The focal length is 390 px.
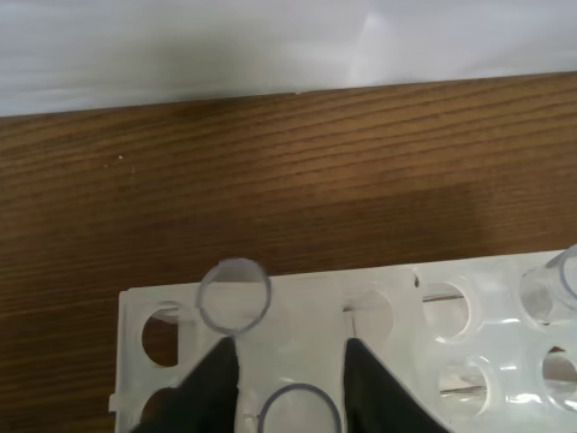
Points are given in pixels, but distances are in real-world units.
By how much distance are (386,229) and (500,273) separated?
10.0 cm

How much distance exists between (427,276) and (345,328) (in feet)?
0.107

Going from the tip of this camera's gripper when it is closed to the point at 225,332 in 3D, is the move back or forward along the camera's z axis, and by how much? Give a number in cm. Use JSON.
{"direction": "forward", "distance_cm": 2.1}

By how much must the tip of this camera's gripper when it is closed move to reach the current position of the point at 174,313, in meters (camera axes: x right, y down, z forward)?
(-0.037, -0.004, 0.031)

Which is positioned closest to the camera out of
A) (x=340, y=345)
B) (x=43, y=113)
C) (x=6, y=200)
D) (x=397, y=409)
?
(x=397, y=409)

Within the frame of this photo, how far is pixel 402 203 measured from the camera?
23.6 centimetres

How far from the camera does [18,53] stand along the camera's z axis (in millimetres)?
204

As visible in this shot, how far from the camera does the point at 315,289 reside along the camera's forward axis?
0.414ft

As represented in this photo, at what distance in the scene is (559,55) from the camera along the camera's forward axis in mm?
261

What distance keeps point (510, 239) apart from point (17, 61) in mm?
297

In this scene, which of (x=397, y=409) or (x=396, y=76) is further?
(x=396, y=76)

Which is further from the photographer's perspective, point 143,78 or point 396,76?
point 396,76

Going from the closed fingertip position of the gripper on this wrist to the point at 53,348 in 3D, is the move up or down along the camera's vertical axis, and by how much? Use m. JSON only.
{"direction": "down", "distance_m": 0.032}

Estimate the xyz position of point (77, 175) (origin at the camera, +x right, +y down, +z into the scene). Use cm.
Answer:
(-12.7, -2.5, 23.3)

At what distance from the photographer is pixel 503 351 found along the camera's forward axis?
0.406 feet

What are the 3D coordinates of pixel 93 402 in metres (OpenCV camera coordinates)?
(-0.096, 0.092, 0.191)

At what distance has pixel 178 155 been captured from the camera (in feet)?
0.788

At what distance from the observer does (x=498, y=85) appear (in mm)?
271

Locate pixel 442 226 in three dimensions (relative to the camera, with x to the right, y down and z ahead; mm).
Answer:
(92, 6, 232)

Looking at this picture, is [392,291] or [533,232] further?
[533,232]

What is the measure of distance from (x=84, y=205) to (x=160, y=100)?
0.081 m

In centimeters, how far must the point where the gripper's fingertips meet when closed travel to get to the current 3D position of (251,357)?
2.5

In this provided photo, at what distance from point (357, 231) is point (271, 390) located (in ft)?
0.425

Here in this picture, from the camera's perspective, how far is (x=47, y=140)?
9.45 inches

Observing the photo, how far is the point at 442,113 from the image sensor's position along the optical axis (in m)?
0.260

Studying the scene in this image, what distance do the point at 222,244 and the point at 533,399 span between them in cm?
15.8

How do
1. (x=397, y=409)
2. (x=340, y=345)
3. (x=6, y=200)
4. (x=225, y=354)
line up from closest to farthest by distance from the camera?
(x=397, y=409), (x=225, y=354), (x=340, y=345), (x=6, y=200)
